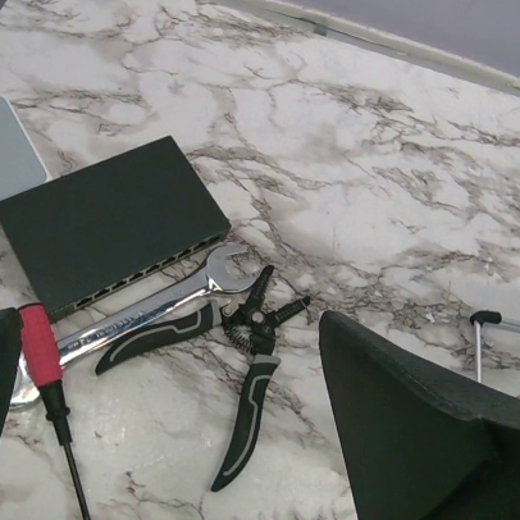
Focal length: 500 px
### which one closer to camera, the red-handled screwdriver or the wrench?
The red-handled screwdriver

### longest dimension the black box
0.155 meters

